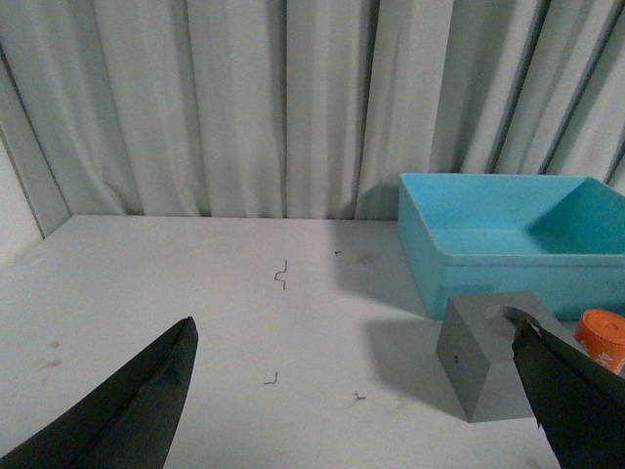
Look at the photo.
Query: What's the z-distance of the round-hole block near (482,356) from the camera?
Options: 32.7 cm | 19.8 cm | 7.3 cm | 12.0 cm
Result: 32.7 cm
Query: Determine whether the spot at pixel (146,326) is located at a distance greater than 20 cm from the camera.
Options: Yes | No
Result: Yes
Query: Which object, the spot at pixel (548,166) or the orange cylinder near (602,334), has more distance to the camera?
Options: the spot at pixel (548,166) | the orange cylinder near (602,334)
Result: the spot at pixel (548,166)
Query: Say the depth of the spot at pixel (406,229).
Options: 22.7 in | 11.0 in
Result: 22.7 in
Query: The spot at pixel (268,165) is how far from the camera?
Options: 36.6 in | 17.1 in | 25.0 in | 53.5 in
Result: 25.0 in
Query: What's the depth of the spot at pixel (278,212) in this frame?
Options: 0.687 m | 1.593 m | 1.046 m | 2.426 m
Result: 0.687 m
